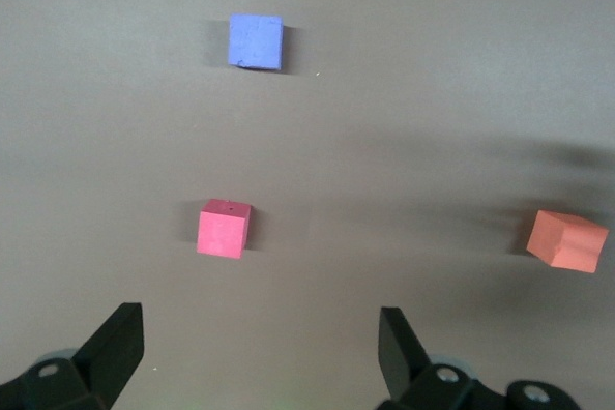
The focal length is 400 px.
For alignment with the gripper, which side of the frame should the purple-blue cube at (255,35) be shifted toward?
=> Right
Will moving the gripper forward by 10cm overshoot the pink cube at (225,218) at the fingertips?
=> No
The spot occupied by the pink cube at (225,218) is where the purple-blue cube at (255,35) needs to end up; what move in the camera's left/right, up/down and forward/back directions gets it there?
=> Left: 4.4cm, down: 22.2cm and forward: 5.5cm
